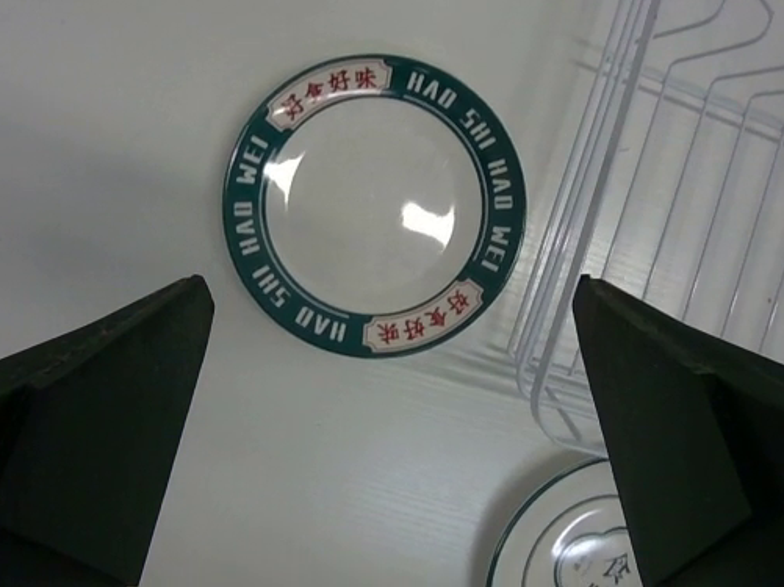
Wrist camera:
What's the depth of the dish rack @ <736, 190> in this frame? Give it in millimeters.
Estimated at 418 millimeters.
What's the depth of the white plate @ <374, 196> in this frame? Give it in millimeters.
Estimated at 375 millimeters.
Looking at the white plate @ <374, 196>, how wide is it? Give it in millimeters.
180 millimeters or so.
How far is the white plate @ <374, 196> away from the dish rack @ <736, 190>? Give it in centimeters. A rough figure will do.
Around 25 centimeters.
